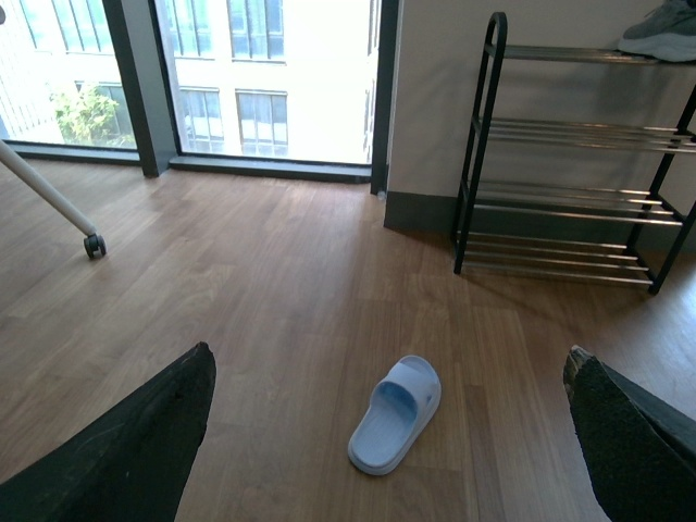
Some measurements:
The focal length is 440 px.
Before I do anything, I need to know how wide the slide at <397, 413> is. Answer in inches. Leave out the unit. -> 3.5
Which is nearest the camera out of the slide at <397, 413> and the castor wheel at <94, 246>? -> slide
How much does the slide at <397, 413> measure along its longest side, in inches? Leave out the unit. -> 7.8
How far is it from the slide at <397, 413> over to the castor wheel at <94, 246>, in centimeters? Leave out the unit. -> 88.1
